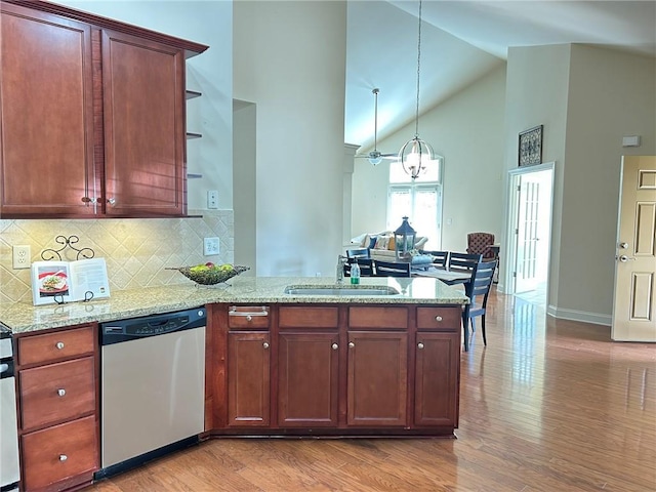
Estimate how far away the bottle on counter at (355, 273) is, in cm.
310.5
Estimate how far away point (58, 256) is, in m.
2.557
